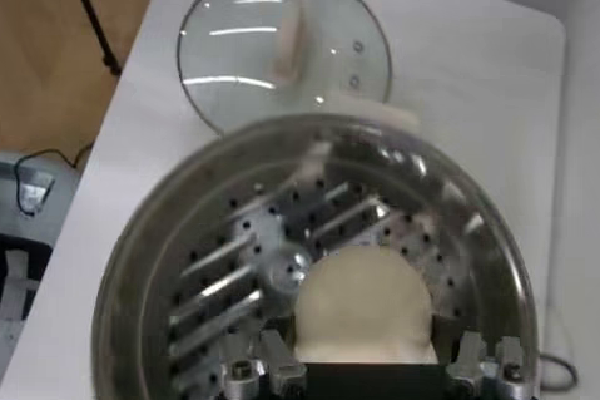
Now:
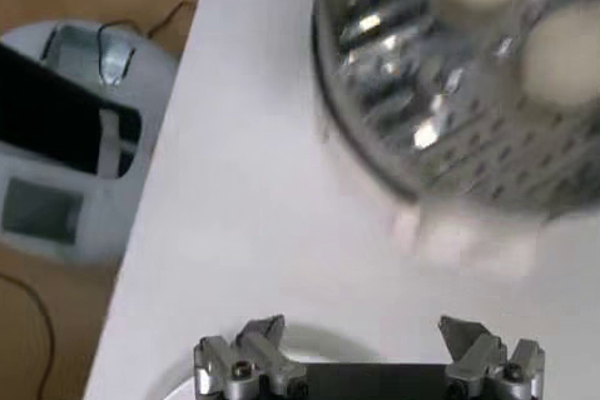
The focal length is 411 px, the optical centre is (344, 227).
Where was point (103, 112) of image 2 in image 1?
[10, 253]
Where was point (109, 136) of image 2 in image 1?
[15, 277]
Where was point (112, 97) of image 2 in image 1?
[24, 231]
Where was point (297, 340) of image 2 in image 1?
out of view
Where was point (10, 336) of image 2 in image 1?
out of view
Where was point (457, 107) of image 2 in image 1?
hidden
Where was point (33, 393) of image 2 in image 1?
out of view
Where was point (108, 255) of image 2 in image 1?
out of view
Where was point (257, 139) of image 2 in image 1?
hidden
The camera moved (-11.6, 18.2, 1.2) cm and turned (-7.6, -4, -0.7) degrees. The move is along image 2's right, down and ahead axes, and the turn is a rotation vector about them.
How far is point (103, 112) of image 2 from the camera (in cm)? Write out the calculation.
Match in image 1: (10, 253)
Lens distortion: small
Without the rotation = (10, 253) rotated by (7.6, 4, 0.7) degrees = (55, 195)
Disparity in y = 195 − 112 = 83 px
Pixels from centre = 195 − 227 = -32 px
Depth = (focal length × move down − pixels from centre × move ahead) / disparity = (411 × 18.2 − (-32) × 1.2) / 83 = (7480.2 − (-38.4)) / 83 = 7518.6 / 83 = 90.6 cm
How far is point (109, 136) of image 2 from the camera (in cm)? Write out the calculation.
Match in image 1: (15, 277)
Lens distortion: small
Without the rotation = (15, 277) rotated by (7.6, 4, 0.7) degrees = (61, 217)
Disparity in y = 217 − 136 = 81 px
Pixels from centre = 217 − 227 = -10 px
Depth = (focal length × move down − pixels from centre × move ahead) / disparity = (411 × 18.2 − (-10) × 1.2) / 81 = (7480.2 − (-12)) / 81 = 7492.2 / 81 = 92.5 cm
